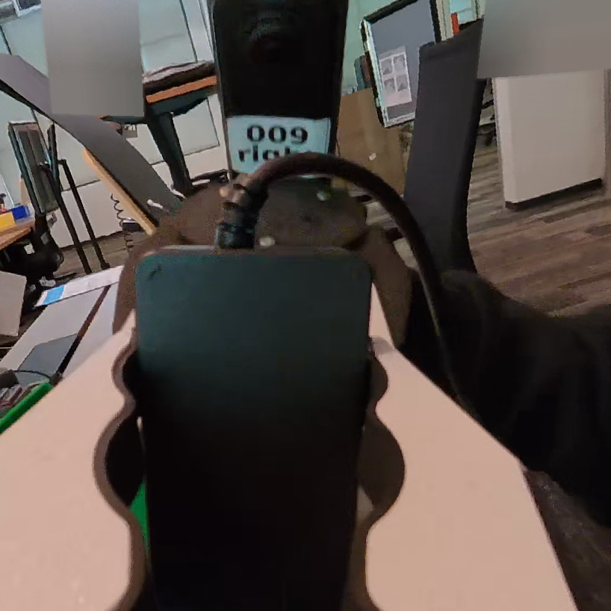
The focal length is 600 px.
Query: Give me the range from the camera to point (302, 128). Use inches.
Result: 9.6 inches, roughly.
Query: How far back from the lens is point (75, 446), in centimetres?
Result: It's roughly 9.1 centimetres from the lens.
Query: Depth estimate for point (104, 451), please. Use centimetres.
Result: That's 9.1 centimetres.
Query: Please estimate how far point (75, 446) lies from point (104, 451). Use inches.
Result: It comes to 0.2 inches.
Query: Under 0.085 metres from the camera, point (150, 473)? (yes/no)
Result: no
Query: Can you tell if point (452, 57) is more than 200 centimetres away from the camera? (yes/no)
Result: no
